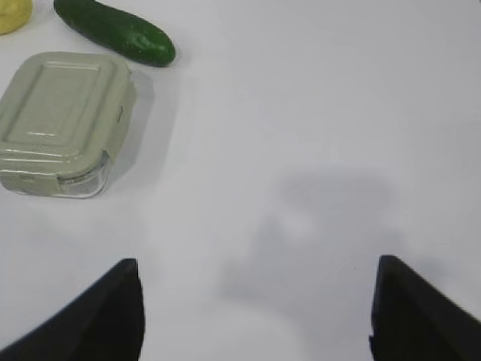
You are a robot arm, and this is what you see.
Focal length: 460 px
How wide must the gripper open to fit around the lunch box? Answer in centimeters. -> 11.1 cm
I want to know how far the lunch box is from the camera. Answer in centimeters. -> 38.2 cm
